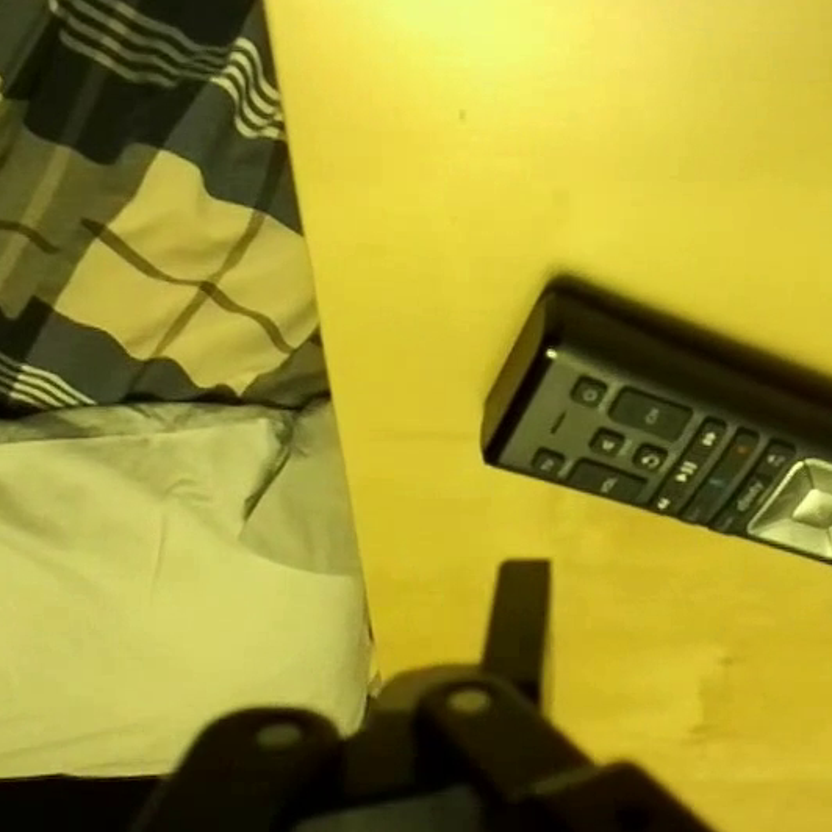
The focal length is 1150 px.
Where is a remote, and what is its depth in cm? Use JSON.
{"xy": [641, 413], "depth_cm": 30.1}
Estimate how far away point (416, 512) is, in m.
0.36
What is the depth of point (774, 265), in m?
0.30
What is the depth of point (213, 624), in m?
0.92
